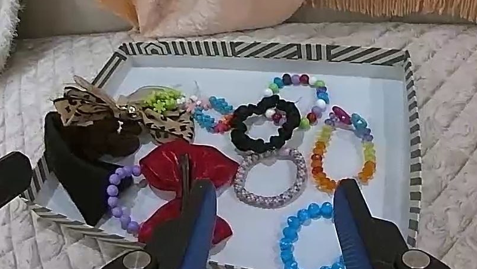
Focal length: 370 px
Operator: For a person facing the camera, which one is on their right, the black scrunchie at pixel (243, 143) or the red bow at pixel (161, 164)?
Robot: The red bow.
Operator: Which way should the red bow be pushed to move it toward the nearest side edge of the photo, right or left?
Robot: Left.
